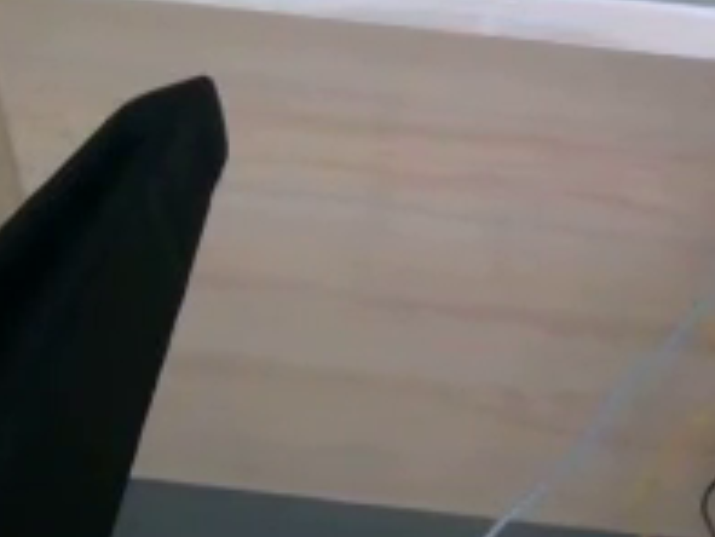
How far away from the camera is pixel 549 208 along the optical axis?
3.174 ft

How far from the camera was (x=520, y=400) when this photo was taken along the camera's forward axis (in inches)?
44.18

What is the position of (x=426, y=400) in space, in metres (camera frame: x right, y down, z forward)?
(0.067, 0.126, 1.154)

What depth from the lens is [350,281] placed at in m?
1.081

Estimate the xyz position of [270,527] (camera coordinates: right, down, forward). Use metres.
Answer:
(-0.083, 0.259, 1.254)

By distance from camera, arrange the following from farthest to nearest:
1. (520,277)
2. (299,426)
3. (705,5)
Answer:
1. (299,426)
2. (520,277)
3. (705,5)

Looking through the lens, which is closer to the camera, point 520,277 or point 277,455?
point 520,277

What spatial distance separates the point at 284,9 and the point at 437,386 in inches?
30.57

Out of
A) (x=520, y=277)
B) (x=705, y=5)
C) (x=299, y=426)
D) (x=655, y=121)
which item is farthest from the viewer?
(x=299, y=426)

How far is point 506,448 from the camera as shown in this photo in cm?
117.1

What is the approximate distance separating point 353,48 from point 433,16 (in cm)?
54.7

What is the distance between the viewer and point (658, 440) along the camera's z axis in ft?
3.631

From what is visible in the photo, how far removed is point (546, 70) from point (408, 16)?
524 millimetres

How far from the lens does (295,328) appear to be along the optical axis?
113.5 centimetres

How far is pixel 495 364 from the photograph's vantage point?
3.617 feet

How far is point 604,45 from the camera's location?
374mm

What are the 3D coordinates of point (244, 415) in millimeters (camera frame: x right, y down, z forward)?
(-107, 143, 1233)

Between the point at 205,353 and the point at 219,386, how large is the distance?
4.4 centimetres

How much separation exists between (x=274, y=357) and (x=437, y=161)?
29.7 cm

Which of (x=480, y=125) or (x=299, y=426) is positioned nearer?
(x=480, y=125)

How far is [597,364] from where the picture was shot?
1069 millimetres

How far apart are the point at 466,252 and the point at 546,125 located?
0.156 metres

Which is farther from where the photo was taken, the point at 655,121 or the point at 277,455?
the point at 277,455
